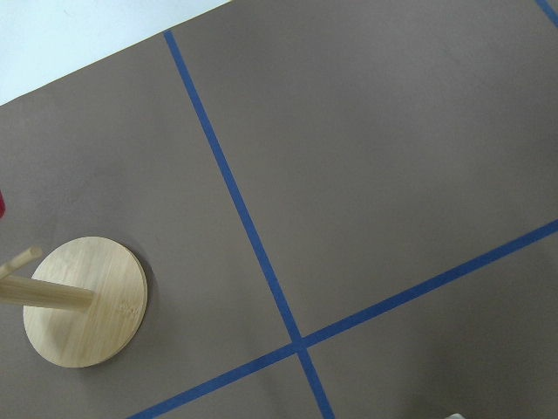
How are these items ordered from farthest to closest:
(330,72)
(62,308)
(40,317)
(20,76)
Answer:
(20,76) → (330,72) → (40,317) → (62,308)

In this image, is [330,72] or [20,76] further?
[20,76]

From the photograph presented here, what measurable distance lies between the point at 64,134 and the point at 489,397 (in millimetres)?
520

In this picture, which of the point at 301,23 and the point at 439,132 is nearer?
the point at 439,132

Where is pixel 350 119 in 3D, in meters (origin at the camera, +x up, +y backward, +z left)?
(0.101, -0.442, -0.077)

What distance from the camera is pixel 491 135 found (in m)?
0.419

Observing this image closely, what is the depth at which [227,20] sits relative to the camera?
0.498 metres

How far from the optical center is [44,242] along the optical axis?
0.442 metres

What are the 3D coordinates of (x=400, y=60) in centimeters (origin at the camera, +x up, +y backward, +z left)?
(17.0, -45.5, -13.6)

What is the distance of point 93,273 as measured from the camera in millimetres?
411

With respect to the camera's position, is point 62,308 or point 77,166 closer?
point 62,308

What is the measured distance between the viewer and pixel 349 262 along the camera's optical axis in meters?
0.399

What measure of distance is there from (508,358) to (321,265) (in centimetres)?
18.5

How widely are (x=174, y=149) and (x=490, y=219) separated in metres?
0.338

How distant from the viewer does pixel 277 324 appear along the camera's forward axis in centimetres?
39.0

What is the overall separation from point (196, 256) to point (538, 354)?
1.085 ft

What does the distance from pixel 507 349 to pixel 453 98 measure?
257 mm

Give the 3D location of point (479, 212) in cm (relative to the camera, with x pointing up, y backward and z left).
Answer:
(-0.1, -39.8, -19.7)

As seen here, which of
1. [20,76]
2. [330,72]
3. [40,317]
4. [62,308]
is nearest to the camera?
[62,308]

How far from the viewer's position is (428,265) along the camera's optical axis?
390 millimetres

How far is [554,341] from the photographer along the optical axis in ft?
1.179

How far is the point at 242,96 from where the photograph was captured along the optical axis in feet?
1.528

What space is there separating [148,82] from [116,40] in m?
0.213
